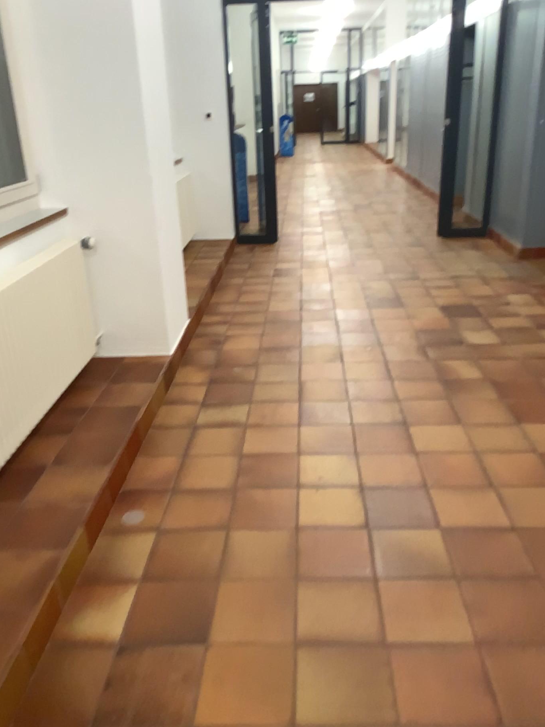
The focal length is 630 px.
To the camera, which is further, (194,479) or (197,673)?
(194,479)

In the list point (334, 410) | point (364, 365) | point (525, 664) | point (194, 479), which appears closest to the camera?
point (525, 664)

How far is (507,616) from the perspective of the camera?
183 cm

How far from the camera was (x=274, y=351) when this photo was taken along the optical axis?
12.5 feet

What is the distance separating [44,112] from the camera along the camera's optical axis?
307 centimetres

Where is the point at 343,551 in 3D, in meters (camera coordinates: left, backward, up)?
(-0.24, -2.12, -0.63)

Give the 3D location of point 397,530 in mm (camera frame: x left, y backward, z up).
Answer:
(-434, -2209, -580)

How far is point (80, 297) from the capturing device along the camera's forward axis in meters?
3.21

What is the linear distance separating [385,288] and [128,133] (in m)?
2.45

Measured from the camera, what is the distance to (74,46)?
2954 mm

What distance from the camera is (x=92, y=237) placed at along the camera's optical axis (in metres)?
3.32

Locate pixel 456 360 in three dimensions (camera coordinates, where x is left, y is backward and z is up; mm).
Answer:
(-1052, -3596, 19)

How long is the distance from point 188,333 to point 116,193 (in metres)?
1.16

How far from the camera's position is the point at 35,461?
249 centimetres

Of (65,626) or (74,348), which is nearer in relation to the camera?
(65,626)

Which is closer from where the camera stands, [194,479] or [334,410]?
[194,479]

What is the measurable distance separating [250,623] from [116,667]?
0.39m

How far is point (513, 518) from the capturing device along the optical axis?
7.39 feet

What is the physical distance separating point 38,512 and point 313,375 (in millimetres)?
1713

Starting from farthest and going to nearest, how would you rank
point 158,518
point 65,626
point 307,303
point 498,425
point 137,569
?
1. point 307,303
2. point 498,425
3. point 158,518
4. point 137,569
5. point 65,626

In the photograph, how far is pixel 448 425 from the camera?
2894mm

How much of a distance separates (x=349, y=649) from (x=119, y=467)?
3.99 feet

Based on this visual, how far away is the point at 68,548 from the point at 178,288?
188 cm
